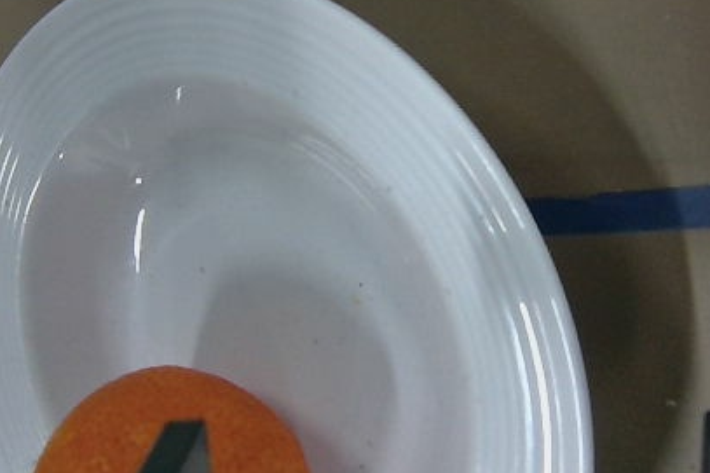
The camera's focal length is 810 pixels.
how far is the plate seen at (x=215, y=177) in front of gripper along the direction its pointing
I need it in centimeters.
About 8.8cm along the axis.
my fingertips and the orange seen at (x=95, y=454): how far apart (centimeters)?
10.2cm.
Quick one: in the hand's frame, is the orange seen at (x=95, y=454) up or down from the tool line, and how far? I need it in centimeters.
Shift 2.8cm down.
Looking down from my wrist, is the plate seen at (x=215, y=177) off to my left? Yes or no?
yes
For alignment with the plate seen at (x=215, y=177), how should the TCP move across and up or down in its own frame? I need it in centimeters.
Shift 6.5cm left and 3.7cm up.
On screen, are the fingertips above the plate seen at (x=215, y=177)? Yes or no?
No.
